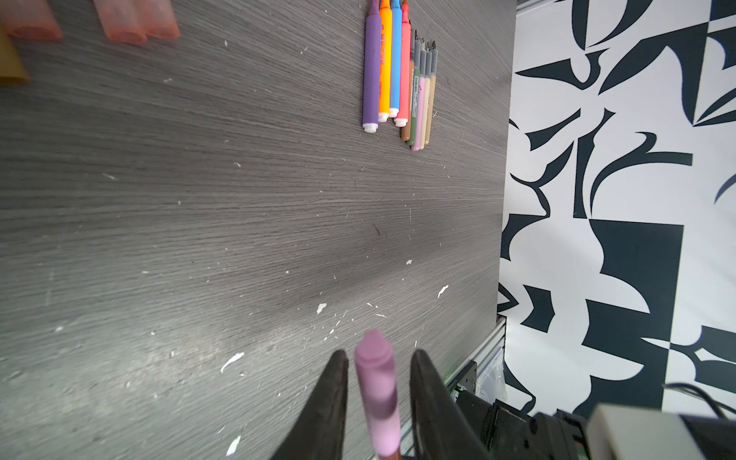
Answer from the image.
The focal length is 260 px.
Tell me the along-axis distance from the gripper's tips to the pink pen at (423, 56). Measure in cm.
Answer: 29.6 centimetres in the pointing direction.
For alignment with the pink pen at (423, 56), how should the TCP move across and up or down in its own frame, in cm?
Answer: Aligning the claw with the pink pen at (423, 56) in the gripper's own frame takes 5.8 centimetres right and 11.3 centimetres up.
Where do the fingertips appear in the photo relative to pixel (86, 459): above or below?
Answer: The fingertips appear above pixel (86, 459) in the photo.
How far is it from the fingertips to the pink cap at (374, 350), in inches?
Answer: The pink cap at (374, 350) is 0.7 inches away.
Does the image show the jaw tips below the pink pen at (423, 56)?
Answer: Yes.
